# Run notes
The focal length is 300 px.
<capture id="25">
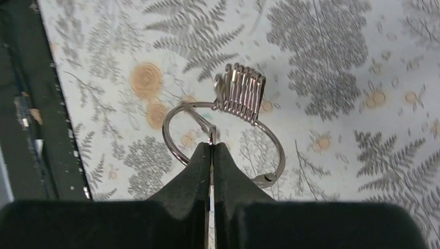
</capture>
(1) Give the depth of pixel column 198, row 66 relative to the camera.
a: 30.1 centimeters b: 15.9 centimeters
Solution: a
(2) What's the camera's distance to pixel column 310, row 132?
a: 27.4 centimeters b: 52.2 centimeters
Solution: a
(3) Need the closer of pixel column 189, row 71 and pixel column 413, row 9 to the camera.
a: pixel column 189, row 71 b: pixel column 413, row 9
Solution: b
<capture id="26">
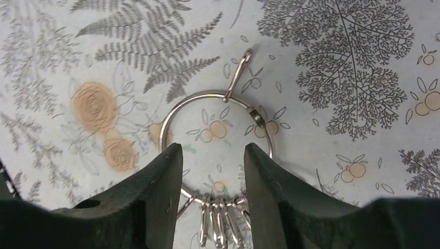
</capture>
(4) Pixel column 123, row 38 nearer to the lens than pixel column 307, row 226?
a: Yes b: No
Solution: b
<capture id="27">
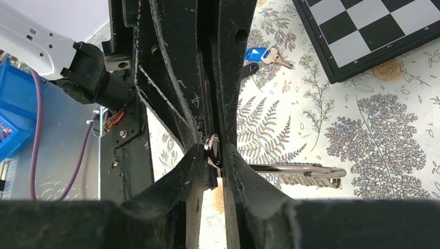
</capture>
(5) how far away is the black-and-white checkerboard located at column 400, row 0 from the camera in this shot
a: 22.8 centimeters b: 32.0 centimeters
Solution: b
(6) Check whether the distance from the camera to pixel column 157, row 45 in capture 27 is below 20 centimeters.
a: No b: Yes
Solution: b
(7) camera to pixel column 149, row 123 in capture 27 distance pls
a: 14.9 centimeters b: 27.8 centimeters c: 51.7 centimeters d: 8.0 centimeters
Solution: c
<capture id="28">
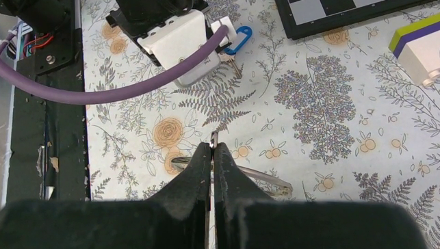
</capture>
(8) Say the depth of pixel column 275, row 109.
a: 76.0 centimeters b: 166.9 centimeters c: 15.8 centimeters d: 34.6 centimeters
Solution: d
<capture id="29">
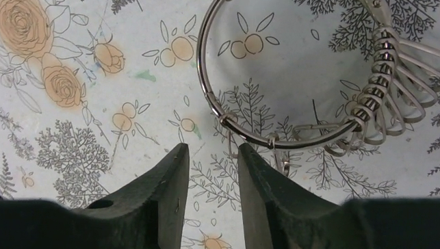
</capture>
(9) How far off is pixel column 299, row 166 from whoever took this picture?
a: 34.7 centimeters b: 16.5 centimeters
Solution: b
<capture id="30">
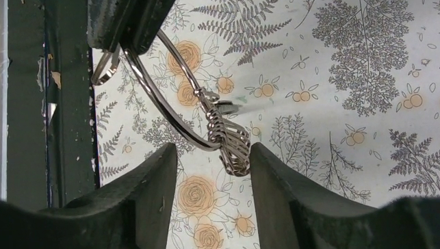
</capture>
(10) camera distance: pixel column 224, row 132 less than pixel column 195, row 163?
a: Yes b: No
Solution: a
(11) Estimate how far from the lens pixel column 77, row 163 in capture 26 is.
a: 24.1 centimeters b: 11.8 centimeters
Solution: a
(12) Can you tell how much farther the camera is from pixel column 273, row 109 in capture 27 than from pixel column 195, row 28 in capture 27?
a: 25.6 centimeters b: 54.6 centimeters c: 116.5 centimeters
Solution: a
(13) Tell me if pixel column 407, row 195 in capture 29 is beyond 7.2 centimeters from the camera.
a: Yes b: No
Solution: a
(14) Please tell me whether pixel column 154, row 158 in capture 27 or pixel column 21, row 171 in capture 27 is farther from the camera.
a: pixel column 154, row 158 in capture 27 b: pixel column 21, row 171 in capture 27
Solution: b
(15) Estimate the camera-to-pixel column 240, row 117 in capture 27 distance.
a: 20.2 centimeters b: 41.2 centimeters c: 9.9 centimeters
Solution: b
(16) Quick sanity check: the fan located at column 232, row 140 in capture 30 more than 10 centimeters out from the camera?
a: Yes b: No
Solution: a
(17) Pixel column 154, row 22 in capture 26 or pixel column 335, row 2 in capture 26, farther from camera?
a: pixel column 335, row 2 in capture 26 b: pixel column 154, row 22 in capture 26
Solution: b
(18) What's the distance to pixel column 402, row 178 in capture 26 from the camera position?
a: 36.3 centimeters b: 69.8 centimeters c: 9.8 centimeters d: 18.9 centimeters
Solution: d
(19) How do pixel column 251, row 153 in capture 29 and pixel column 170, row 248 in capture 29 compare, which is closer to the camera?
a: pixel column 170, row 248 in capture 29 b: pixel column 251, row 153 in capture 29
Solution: a
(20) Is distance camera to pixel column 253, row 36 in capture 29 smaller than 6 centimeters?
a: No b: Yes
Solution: a
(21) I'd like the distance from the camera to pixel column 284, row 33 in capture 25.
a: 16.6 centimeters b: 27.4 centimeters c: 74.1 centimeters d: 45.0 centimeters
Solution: b
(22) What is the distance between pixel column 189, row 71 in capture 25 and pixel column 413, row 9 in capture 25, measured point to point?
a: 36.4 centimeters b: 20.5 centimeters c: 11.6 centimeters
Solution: b
